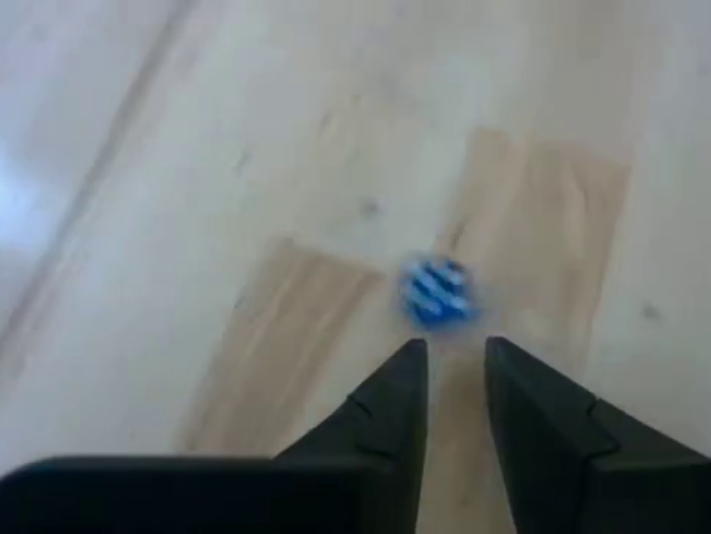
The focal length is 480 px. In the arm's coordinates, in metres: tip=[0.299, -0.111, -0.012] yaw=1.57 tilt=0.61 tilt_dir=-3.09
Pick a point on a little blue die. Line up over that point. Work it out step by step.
Little blue die: pixel (440, 288)
Spot straight below the gripper: (460, 355)
Gap right in the image ≈ -0.005 m
Gap up in the image ≈ 0.015 m
Image right, in the arm's axes = (cos(yaw), sin(yaw)) = (cos(1.57), sin(1.57)) = (0.001, 1.000)
Image up, in the arm's axes = (-sin(yaw), cos(yaw)) = (-1.000, 0.001)
Move = gap right × image right + gap up × image up = -0.005 × (0.001, 1.000) + 0.015 × (-1.000, 0.001) = (-0.015, -0.005) m
Goal = tip + move = (0.299, -0.111) + (-0.015, -0.005) = (0.284, -0.116) m
Length of the move = √((-0.015)² + (-0.005)²) = 0.016 m
Already lined up (within 0.02 m)? 0.016 < 0.02, so yes
